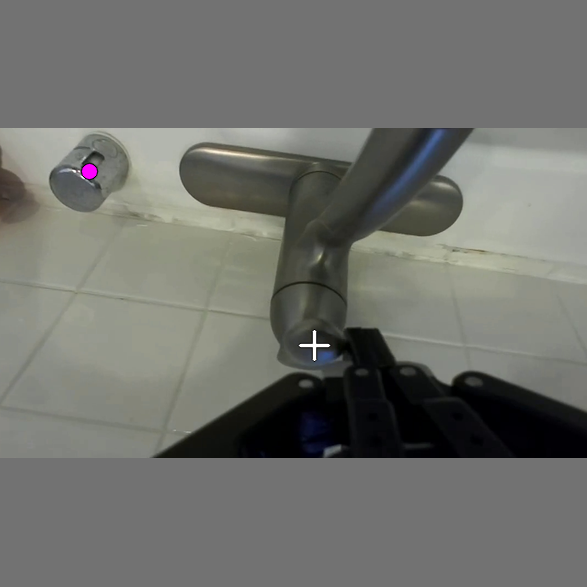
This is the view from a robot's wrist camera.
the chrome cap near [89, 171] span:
8 cm
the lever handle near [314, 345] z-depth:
24 cm
